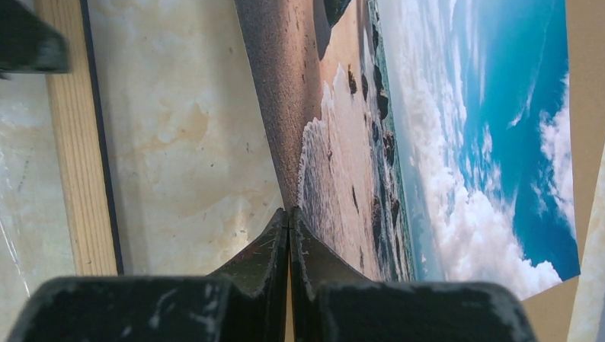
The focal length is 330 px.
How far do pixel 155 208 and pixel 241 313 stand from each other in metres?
0.153

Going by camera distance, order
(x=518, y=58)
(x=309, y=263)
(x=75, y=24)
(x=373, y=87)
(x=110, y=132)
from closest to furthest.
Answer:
(x=309, y=263) < (x=75, y=24) < (x=110, y=132) < (x=373, y=87) < (x=518, y=58)

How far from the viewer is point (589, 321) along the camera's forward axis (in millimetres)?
335

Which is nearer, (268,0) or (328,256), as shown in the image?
(328,256)

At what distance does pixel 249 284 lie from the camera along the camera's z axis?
0.069 m

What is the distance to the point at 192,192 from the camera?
0.598 ft

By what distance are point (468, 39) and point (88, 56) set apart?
0.248m

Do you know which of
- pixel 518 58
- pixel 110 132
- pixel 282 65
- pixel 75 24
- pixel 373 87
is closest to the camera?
pixel 75 24

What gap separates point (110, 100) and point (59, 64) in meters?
0.054

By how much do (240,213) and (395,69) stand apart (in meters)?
0.141

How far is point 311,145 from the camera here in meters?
0.200

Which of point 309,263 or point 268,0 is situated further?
point 268,0

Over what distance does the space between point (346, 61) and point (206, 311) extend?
19.9 cm

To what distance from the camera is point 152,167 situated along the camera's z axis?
0.570 feet

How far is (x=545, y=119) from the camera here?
0.933 feet

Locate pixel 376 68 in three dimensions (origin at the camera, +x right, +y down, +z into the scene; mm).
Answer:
(49, -68, 218)

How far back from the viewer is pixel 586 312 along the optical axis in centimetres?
33.2

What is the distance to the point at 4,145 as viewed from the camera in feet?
0.487

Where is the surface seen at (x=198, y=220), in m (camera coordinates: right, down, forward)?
(-0.059, 0.028, 0.185)

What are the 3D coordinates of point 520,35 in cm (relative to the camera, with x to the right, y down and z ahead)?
(17.6, -10.9, 26.4)

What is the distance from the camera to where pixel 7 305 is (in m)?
0.155

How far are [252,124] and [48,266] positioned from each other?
126 mm
